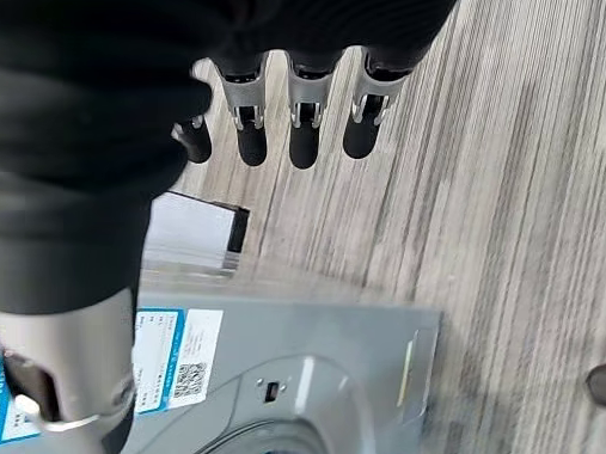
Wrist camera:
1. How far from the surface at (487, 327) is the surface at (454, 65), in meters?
~0.458m
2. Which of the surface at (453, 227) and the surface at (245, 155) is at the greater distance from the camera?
the surface at (453, 227)
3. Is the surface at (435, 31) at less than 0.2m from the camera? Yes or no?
yes
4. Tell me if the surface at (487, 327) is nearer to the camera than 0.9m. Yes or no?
yes
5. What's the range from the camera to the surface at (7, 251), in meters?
~0.057m
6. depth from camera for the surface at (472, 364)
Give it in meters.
~0.596m
